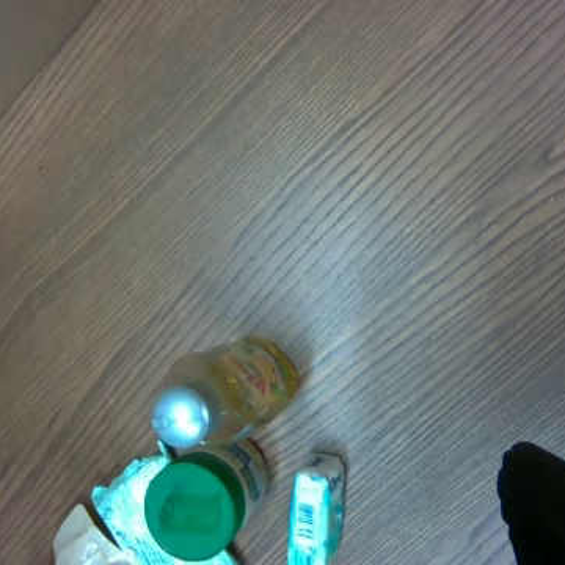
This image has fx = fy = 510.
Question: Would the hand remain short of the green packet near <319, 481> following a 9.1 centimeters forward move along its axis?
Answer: yep

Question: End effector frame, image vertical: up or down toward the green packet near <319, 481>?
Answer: down

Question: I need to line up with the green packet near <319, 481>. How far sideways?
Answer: right 4.1 centimeters

